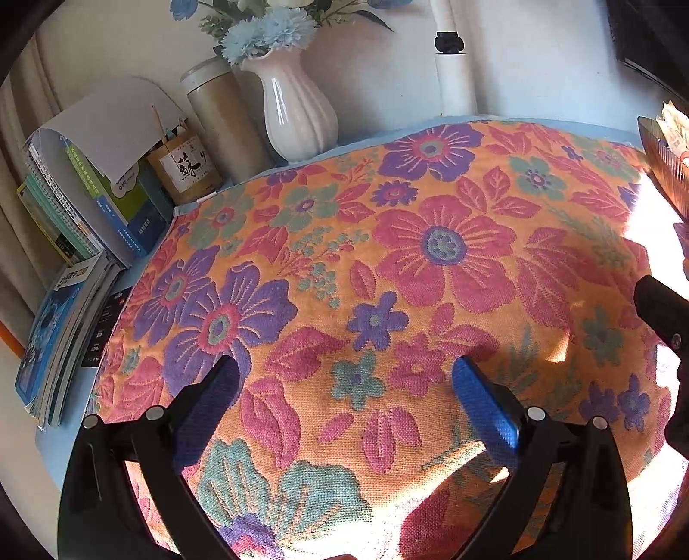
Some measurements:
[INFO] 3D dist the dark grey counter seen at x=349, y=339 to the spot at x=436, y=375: not in frame
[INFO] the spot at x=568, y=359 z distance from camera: 9.4 cm
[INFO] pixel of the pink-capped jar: no pink-capped jar in this image
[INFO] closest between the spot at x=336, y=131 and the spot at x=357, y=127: the spot at x=336, y=131
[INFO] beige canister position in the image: x=224, y=121
